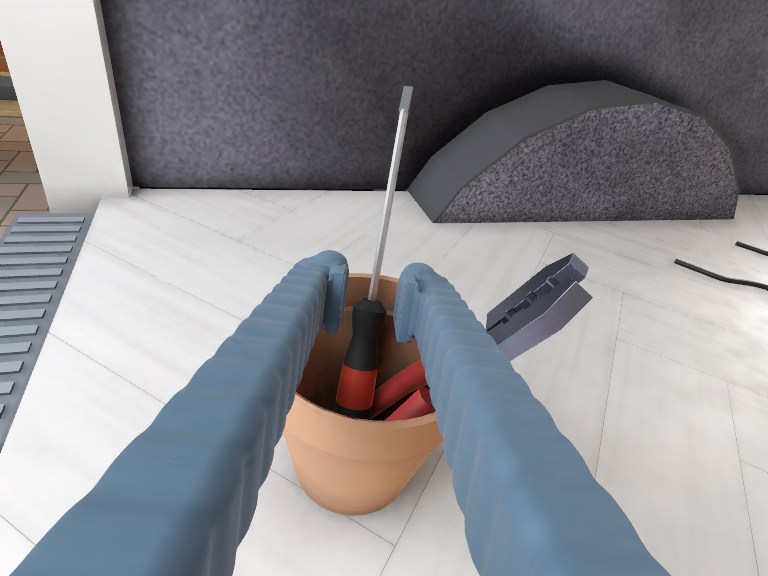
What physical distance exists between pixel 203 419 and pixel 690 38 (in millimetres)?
1027

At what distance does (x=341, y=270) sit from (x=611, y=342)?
403mm

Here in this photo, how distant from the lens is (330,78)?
0.68m

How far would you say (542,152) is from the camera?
2.332 feet

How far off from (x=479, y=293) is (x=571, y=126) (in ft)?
1.05

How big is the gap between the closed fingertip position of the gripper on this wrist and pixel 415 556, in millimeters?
179

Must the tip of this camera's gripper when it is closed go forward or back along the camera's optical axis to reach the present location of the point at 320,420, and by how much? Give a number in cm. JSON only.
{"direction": "back", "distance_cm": 6.5}

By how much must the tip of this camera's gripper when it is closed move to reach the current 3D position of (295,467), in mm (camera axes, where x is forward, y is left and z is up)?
(18, 53, -120)

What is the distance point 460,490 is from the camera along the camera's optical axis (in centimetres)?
12.8

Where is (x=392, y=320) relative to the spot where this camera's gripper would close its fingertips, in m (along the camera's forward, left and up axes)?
(0.054, -0.015, -0.021)

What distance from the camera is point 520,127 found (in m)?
0.71

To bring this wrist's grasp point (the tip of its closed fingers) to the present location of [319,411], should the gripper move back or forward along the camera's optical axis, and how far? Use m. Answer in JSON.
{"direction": "back", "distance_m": 0.066}

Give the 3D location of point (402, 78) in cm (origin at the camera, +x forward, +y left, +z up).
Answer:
(70.7, -2.8, 31.9)

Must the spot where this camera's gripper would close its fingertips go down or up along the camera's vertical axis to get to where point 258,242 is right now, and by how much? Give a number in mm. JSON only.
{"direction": "up", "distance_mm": 64}

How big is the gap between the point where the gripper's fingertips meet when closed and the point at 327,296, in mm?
43

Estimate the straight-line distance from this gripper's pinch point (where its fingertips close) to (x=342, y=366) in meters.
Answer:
0.07

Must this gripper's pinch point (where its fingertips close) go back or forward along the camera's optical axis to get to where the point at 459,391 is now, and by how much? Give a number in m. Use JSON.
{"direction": "back", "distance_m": 0.158}

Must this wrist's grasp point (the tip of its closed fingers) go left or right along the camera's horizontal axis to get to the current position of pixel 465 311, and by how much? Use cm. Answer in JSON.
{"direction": "right", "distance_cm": 4.8}

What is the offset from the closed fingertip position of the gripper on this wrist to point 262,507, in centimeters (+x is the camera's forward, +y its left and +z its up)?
(2.1, 7.7, -14.9)

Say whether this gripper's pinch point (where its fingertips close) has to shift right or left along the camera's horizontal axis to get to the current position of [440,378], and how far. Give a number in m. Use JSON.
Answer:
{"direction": "right", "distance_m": 0.030}
